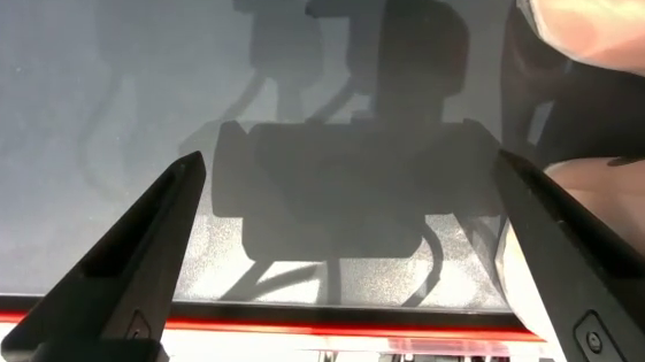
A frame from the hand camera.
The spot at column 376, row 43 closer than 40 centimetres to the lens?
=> yes
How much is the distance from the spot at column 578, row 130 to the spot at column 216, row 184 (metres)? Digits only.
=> 0.151
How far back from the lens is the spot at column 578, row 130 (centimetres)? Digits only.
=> 15.4
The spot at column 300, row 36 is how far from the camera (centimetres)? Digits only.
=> 15.2
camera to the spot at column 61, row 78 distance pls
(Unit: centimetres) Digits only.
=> 15.4
